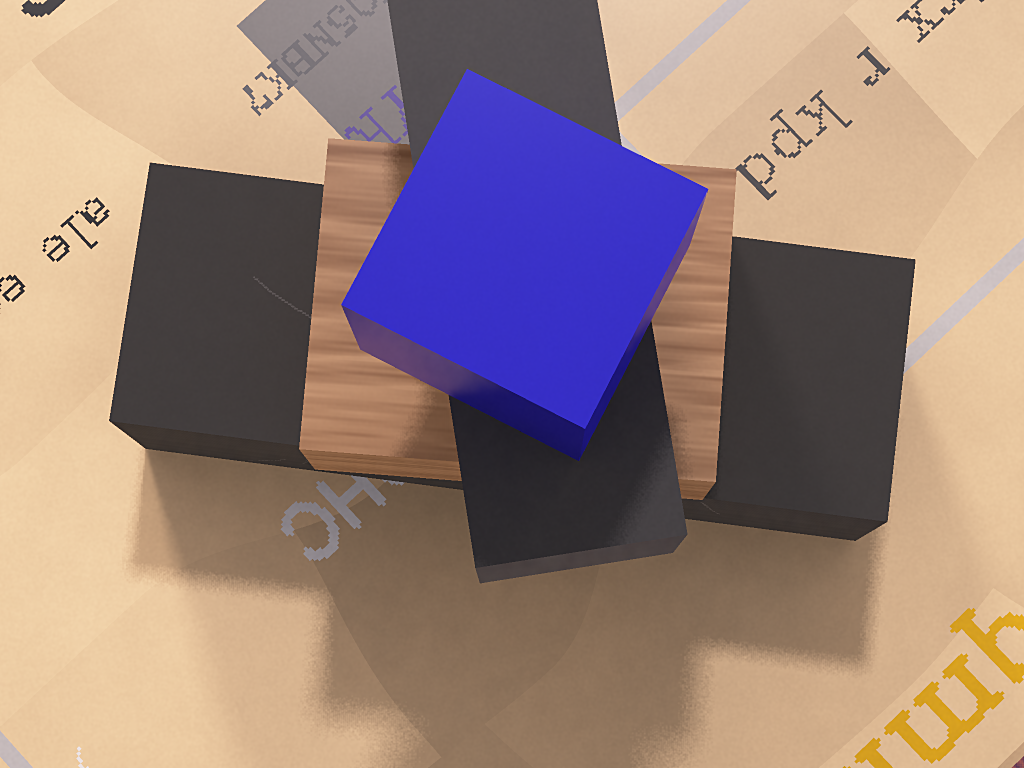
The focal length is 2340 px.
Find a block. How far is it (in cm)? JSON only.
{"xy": [522, 264], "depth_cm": 28.7}
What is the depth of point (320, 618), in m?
0.409
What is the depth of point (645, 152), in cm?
42.2
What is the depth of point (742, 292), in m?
0.380
